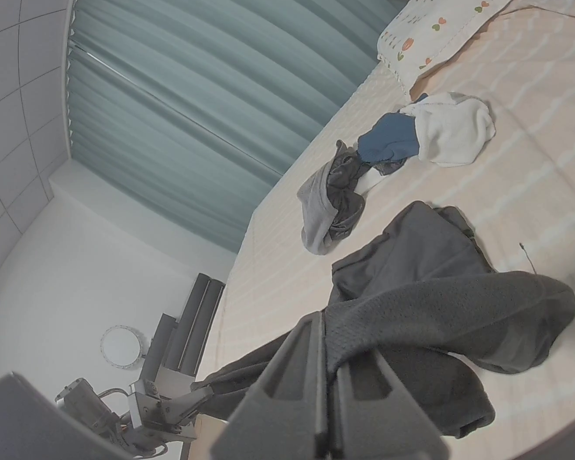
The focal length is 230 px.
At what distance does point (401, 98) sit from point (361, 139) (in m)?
0.24

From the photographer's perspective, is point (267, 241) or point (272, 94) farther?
point (272, 94)

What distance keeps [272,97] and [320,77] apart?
1.249ft

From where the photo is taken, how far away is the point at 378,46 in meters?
0.80

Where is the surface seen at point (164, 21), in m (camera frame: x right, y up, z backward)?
(-0.946, 1.409, -1.094)

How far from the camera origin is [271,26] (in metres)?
1.07

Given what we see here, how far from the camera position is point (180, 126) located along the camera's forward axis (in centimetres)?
176.9

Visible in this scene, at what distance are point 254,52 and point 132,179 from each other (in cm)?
215.3

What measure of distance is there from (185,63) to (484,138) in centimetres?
186.9

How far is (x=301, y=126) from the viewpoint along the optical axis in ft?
5.19

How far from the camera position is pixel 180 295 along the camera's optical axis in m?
2.88

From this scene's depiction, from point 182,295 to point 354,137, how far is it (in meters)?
2.95

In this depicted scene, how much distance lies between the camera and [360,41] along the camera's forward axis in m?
1.04

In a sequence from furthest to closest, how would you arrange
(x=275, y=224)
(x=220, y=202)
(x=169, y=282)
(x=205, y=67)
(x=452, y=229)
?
(x=169, y=282)
(x=220, y=202)
(x=205, y=67)
(x=275, y=224)
(x=452, y=229)

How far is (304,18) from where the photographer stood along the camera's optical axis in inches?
39.43

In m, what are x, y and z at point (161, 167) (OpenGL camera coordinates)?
(-1.348, 0.615, -2.193)

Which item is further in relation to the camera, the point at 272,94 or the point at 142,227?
the point at 142,227

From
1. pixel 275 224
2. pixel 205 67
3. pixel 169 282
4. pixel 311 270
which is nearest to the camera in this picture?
pixel 311 270

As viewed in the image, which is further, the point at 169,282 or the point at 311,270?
the point at 169,282

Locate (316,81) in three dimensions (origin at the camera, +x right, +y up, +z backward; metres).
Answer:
(0.172, 0.986, -1.303)

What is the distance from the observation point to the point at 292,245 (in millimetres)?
820

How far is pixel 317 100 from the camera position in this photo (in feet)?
4.60

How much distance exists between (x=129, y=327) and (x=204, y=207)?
1.75m
